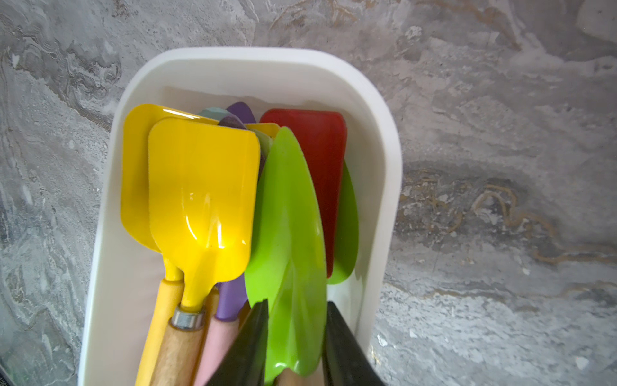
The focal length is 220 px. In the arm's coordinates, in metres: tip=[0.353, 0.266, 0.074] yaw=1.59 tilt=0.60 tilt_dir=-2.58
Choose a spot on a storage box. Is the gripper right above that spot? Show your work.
Storage box: at (191, 79)
Spot straight below the gripper: (297, 313)
Error right in the picture ≈ -0.071 m
Error up in the picture ≈ 0.113 m
Picture right, in the arm's axes = (cos(yaw), sin(yaw)) = (cos(1.59), sin(1.59)) = (-0.019, 1.000)
Picture up, in the arm's axes = (-sin(yaw), cos(yaw)) = (-1.000, -0.019)
Move = error right · picture right + error up · picture up = -0.071 · (-0.019, 1.000) + 0.113 · (-1.000, -0.019) = (-0.112, -0.073) m
New position = tip + move = (0.353, 0.266) + (-0.112, -0.073) = (0.241, 0.193) m
Distance to move = √((-0.112)² + (-0.073)²) = 0.134 m
Lined up (within 0.02 m)? 0.134 ≥ 0.02, so no
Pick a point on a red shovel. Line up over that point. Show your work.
Red shovel: at (318, 127)
Spot straight below the gripper: (297, 313)
Error right in the picture ≈ 0.004 m
Error up in the picture ≈ 0.084 m
Picture right, in the arm's axes = (cos(yaw), sin(yaw)) = (cos(1.59), sin(1.59)) = (-0.019, 1.000)
Picture up, in the arm's axes = (-sin(yaw), cos(yaw)) = (-1.000, -0.019)
Move = error right · picture right + error up · picture up = 0.004 · (-0.019, 1.000) + 0.084 · (-1.000, -0.019) = (-0.084, 0.002) m
New position = tip + move = (0.353, 0.266) + (-0.084, 0.002) = (0.269, 0.268) m
Distance to move = √((-0.084)² + 0.002²) = 0.084 m
Lined up to begin with (within 0.02 m)? 0.084 ≥ 0.02, so no
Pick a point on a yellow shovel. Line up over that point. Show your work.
Yellow shovel: at (202, 158)
Spot straight below the gripper: (297, 313)
Error right in the picture ≈ -0.043 m
Error up in the picture ≈ 0.064 m
Picture right, in the arm's axes = (cos(yaw), sin(yaw)) = (cos(1.59), sin(1.59)) = (-0.019, 1.000)
Picture up, in the arm's axes = (-sin(yaw), cos(yaw)) = (-1.000, -0.019)
Move = error right · picture right + error up · picture up = -0.043 · (-0.019, 1.000) + 0.064 · (-1.000, -0.019) = (-0.063, -0.044) m
New position = tip + move = (0.353, 0.266) + (-0.063, -0.044) = (0.290, 0.222) m
Distance to move = √((-0.063)² + (-0.044)²) = 0.077 m
Lined up to begin with (within 0.02 m)? 0.077 ≥ 0.02, so no
